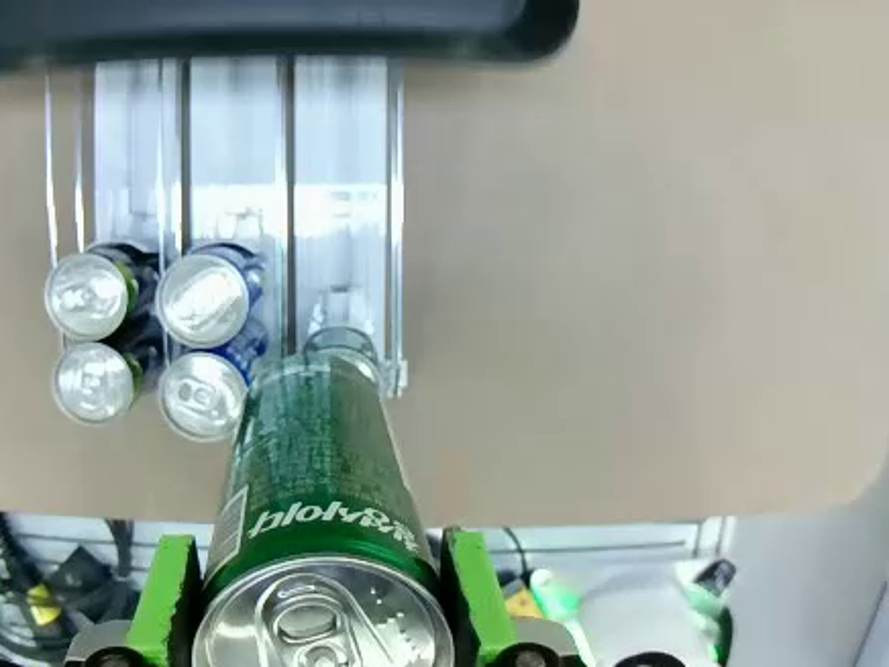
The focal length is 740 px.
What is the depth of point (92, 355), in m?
0.421
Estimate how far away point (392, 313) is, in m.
0.539
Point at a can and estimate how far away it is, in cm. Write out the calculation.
Pixel: (208, 290)
Opposite edges: (167, 269), (248, 316)
Size in the image = √((248 − 167)² + (316 − 269)²) = 94 px
True size ≈ 5.2 cm
Depth = focal length × true size ÷ size in the image = 740 × 5.2 ÷ 94 = 40.9 cm
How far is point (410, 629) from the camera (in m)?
0.117
